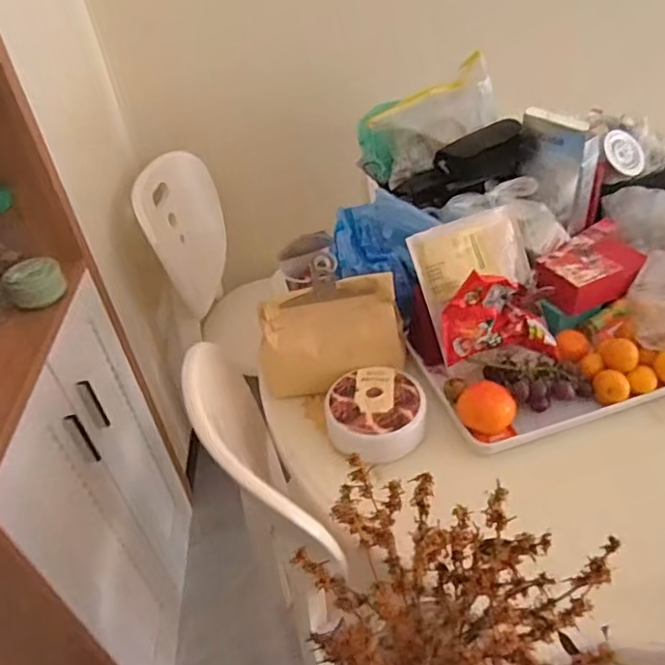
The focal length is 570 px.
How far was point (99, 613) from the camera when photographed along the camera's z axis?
942 mm

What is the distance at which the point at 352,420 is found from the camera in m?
0.765

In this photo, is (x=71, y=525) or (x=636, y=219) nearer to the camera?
(x=71, y=525)

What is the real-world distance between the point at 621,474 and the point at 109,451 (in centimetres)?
84.4

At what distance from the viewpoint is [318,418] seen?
85.9cm

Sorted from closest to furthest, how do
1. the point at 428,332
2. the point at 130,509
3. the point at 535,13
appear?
the point at 428,332 → the point at 130,509 → the point at 535,13

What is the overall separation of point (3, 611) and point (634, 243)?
1200 mm

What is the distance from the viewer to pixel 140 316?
4.422ft

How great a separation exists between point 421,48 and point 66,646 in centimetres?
206.9

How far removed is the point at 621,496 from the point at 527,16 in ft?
4.983

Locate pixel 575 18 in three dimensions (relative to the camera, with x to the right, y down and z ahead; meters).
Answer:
(0.685, -0.883, 1.612)

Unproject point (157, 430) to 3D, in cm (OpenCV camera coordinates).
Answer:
(-41.3, 23.1, 134.8)

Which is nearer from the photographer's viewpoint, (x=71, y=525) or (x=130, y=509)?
(x=71, y=525)

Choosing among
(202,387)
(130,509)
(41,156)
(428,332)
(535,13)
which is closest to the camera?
(202,387)

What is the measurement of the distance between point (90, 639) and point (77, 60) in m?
1.098

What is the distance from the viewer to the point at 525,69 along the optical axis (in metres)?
1.799

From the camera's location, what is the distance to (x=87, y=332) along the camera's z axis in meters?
1.030

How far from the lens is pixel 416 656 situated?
1.247 feet

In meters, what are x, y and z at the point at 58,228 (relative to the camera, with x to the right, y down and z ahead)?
(-0.493, -0.187, 1.029)

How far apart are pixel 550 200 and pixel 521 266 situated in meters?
0.191

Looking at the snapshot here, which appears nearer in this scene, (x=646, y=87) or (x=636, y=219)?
(x=636, y=219)

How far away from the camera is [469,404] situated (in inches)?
31.21

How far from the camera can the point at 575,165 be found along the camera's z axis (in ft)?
3.040
